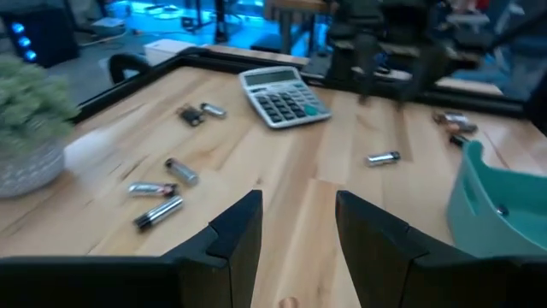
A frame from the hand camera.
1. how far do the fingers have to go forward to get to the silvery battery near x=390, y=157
26.3 cm
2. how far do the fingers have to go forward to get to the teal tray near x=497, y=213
8.1 cm
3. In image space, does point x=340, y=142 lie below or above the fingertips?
Above
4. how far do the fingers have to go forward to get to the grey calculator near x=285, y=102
38.6 cm
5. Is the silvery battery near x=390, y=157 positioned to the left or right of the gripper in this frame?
Right
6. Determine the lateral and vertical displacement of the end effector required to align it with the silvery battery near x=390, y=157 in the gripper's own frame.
14.6 cm to the right, then 7.6 cm down
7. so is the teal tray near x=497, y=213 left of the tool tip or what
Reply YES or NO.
NO
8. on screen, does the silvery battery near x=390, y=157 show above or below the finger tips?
Above
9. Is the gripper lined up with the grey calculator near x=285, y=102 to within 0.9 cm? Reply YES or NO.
NO
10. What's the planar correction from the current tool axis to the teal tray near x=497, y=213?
15.4 cm to the right, then 5.4 cm down
